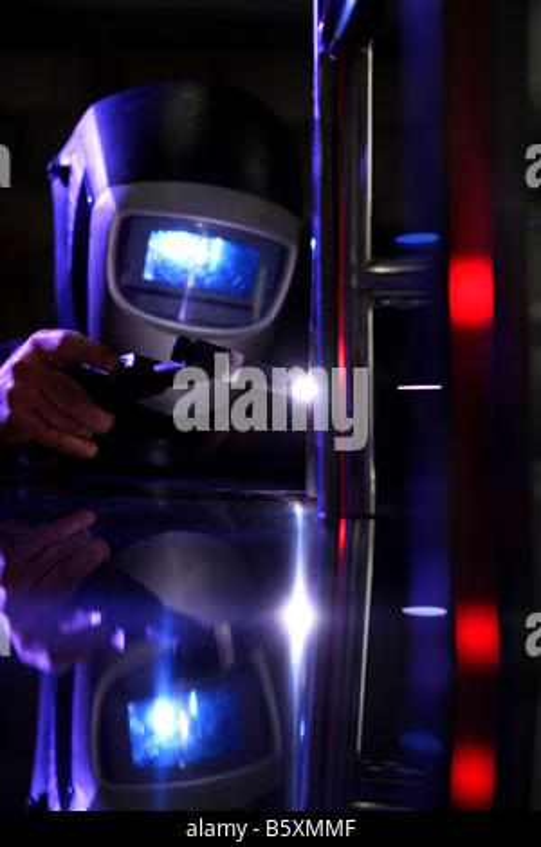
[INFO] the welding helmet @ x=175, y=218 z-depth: 120 cm
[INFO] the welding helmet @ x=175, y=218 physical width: 22 cm
